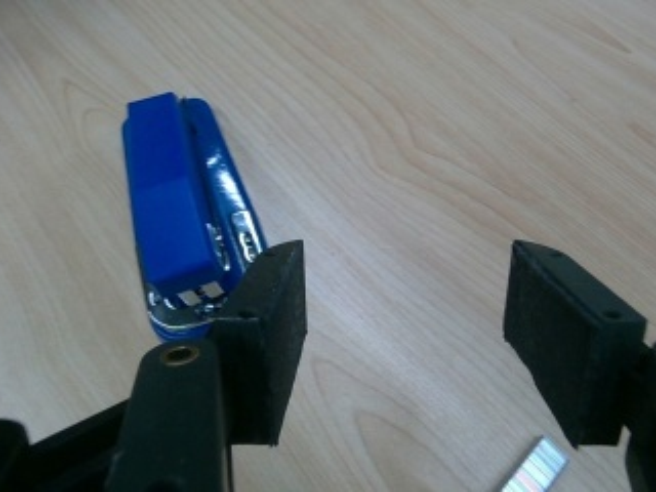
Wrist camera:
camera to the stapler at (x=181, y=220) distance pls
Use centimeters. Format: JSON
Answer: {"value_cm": 17}
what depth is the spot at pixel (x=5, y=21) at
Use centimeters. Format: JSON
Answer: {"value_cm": 31}
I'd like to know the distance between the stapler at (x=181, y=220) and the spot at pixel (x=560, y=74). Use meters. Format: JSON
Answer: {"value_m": 0.24}
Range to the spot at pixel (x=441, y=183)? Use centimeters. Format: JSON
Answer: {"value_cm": 23}
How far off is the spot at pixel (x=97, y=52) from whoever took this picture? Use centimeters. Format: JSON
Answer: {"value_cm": 29}
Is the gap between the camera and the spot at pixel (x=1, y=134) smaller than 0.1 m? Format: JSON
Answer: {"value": false}
